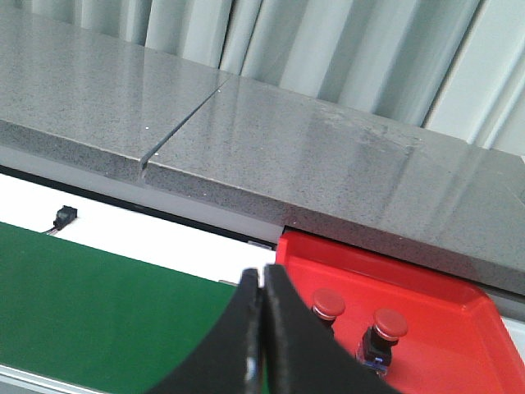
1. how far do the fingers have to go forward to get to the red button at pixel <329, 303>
0.266 metres
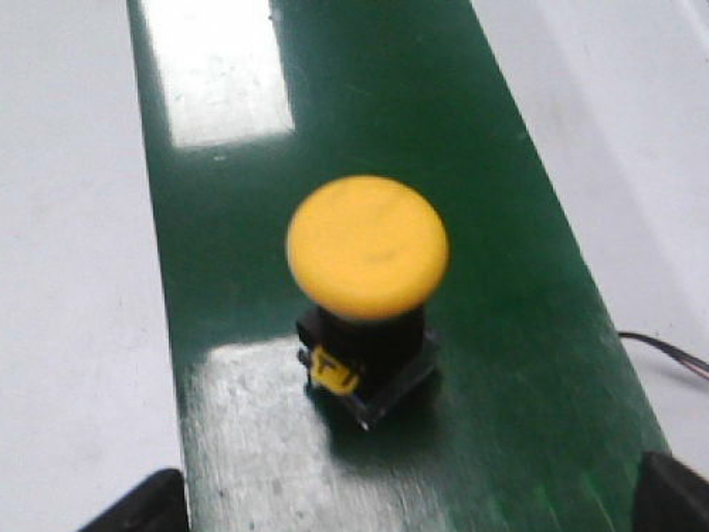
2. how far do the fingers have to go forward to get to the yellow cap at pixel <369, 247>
0.048 metres
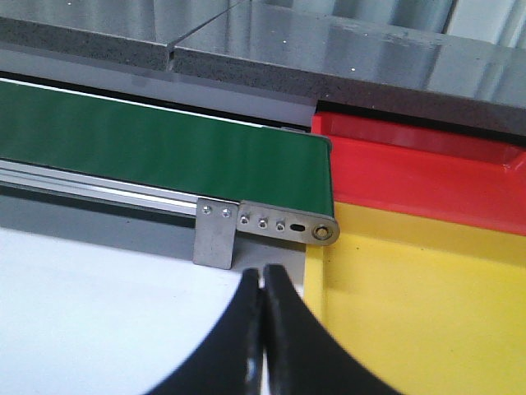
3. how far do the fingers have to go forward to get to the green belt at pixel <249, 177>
0.236 metres
